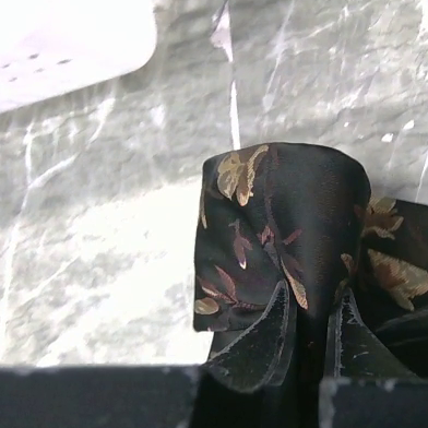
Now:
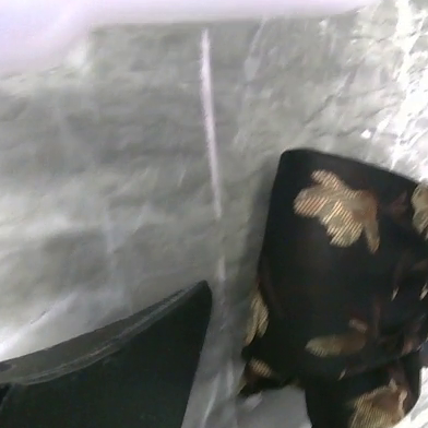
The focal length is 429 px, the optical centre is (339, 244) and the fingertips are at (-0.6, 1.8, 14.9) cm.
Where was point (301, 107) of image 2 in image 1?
[313, 124]
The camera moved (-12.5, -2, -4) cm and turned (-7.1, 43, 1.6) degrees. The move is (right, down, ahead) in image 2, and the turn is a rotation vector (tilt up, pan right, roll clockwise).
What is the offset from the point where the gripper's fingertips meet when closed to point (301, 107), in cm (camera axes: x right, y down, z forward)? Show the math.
In image 1: (313, 124)
Lens distortion: small
Corrected for the turn = (313, 124) rotated by (7.1, -43, -1.6) degrees = (-137, -4)
Disparity in x = -137 - 301 = -438 px
Pixels from centre = -137 - 339 = -476 px
Depth = (focal length × move right - pixels from centre × move ahead) / disparity = (429 × (-12.5) - (-476) × (-4)) / (-438) = (-5362.5 - 1904) / (-438) = -7266.5 / (-438) = 16.6 cm
Right of the camera = (x - centre x) × depth / focal length = (301 - 339) × 16.6 / 429 = -1.5 cm
Down from the camera = (y - centre y) × depth / focal length = (107 - 244) × 16.6 / 429 = -5.3 cm
Offset = (right, down, depth) - fingertips = (-1.5, -5.3, 16.6) - (-0.6, 1.8, 14.9) = (-0.9, -7.1, 1.7) cm
Between the fingers? no
